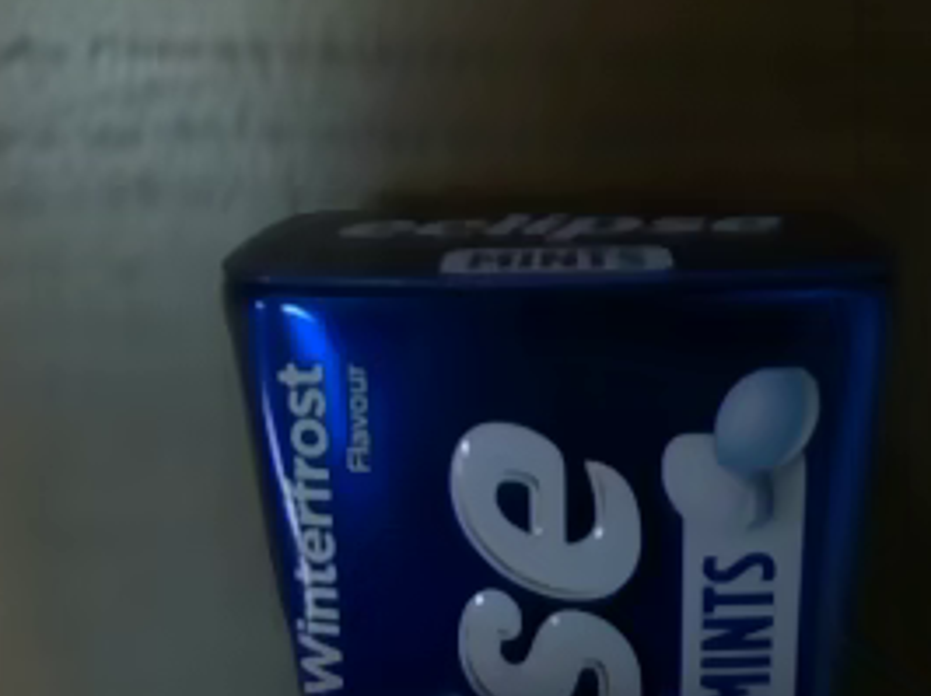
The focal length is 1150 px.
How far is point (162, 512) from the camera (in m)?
0.101
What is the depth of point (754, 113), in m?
0.092
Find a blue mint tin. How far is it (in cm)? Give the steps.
Pixel: (561, 389)
Edge pixels: (285, 605), (848, 605)
Size in pixels = 848 - 285 = 563 px
Actual size ≈ 3.5 cm
Distance from the camera = focal length · actual size / size in pixels = 1150 · 3.5 / 563 = 7.1 cm
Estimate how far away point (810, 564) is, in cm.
6.9
